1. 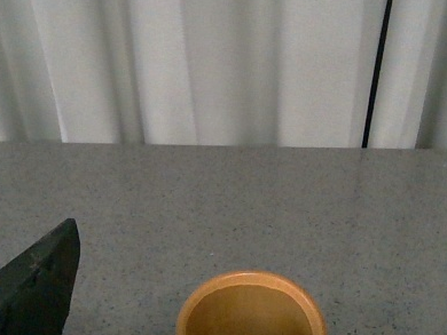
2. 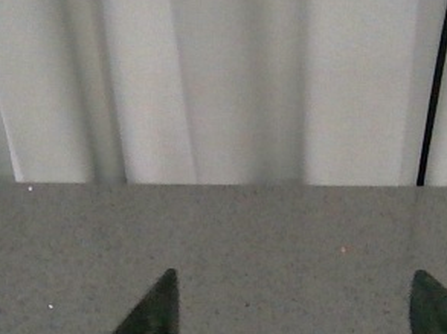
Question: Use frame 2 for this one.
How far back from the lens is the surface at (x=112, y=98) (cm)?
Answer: About 65.8 cm

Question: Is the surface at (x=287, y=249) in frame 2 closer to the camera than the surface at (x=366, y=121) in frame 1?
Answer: Yep

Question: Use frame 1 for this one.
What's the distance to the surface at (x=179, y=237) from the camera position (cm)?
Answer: About 50.9 cm

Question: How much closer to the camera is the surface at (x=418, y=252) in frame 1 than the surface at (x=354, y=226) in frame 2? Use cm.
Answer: 11.5 cm

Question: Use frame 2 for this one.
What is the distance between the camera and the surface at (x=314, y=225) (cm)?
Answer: About 60.2 cm

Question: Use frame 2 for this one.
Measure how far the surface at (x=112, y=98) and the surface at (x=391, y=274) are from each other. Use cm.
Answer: About 34.1 cm

